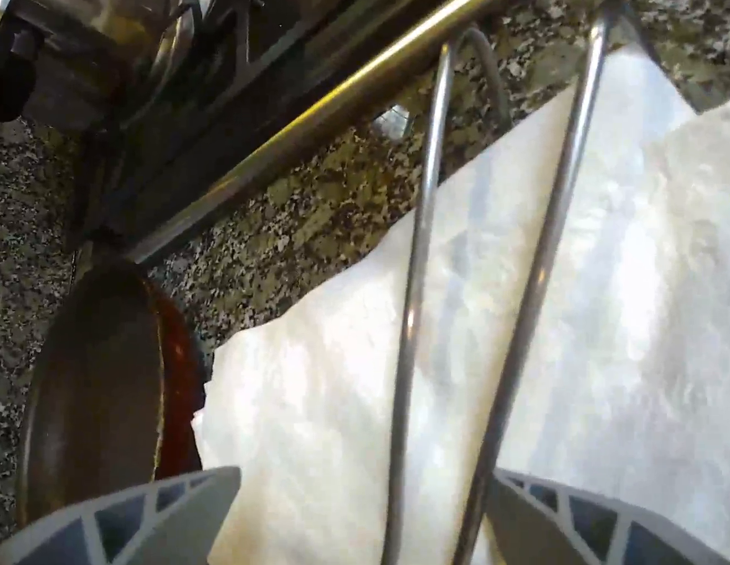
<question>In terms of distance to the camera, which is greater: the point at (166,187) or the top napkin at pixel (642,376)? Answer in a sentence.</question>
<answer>The more distant is the point at (166,187).</answer>
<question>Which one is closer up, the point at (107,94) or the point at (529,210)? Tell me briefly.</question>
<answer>Closer: the point at (529,210)</answer>
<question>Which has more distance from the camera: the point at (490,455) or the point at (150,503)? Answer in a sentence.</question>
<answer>It's the point at (490,455).</answer>
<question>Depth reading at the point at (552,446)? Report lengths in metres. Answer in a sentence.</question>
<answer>Its depth is about 0.104 m.</answer>
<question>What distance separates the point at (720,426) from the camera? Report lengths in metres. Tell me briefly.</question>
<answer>About 0.084 m.</answer>
